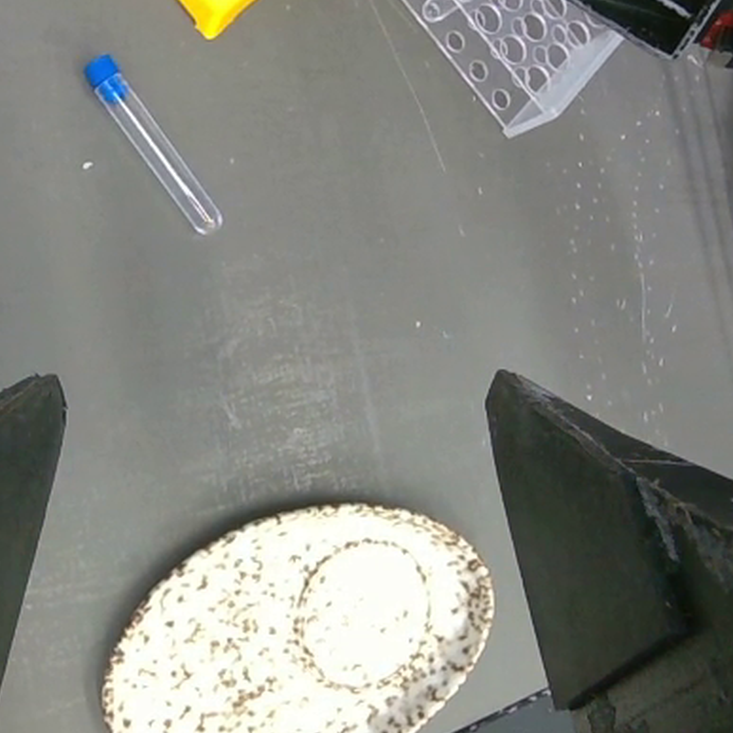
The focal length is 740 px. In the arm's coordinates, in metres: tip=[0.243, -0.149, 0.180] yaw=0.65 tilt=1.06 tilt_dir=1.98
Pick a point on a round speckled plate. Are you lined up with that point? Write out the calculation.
Round speckled plate: at (322, 627)
Where the gripper would land if lowered vertically: (121, 400)
Error right in the image: about 0.089 m
Error up in the image: about -0.098 m
Image right, in the arm's axes = (cos(yaw), sin(yaw)) = (cos(0.65), sin(0.65)) = (0.796, 0.605)
Image up, in the arm's axes = (-sin(yaw), cos(yaw)) = (-0.605, 0.796)
Move = error right * image right + error up * image up = 0.089 * (0.796, 0.605) + (-0.098) * (-0.605, 0.796) = (0.130, -0.024) m
Goal = tip + move = (0.243, -0.149) + (0.130, -0.024) = (0.373, -0.173) m
Distance to move = sqrt(0.130^2 + (-0.024)^2) = 0.132 m
Lined up (within 0.02 m)? 0.132 >= 0.02, so no
